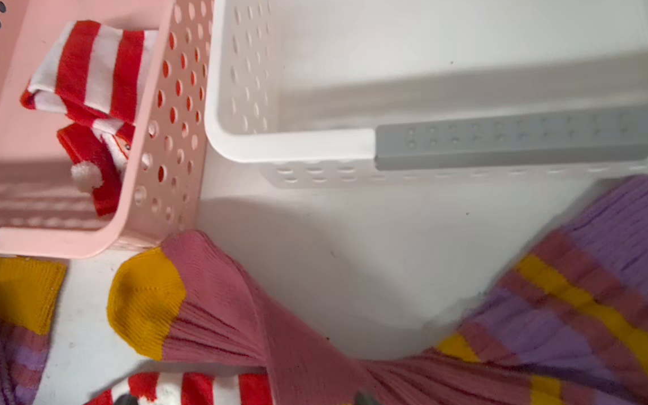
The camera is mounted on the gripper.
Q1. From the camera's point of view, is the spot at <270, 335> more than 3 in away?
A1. yes

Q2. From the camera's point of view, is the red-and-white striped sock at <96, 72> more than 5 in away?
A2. yes

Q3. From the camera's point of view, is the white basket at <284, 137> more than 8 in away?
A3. no

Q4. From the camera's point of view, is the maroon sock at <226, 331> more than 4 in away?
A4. yes

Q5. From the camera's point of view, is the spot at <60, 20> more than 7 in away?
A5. yes

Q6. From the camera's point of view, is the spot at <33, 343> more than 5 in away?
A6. yes

